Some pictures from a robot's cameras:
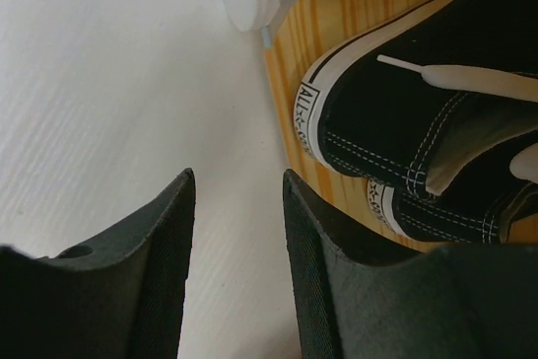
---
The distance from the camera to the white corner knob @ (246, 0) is 18.4 centimeters.
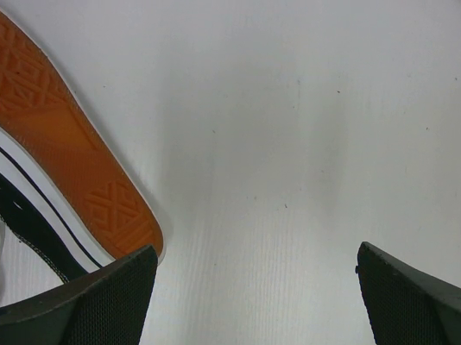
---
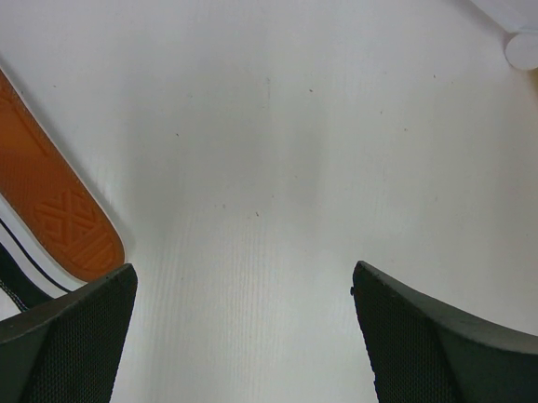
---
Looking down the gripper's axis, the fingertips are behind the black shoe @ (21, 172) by 7.8 centimeters.
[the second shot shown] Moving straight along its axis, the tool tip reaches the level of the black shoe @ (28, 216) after 5.2 centimeters.
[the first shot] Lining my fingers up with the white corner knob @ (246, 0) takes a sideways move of 0.5 centimeters right.
